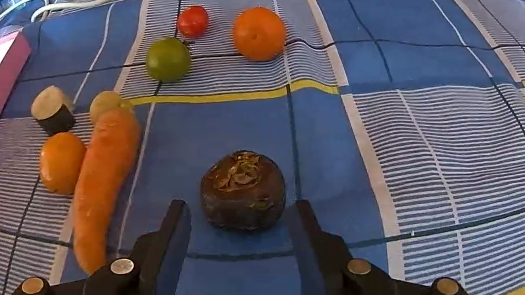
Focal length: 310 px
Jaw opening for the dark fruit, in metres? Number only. 0.040
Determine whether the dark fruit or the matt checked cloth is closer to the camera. dark fruit
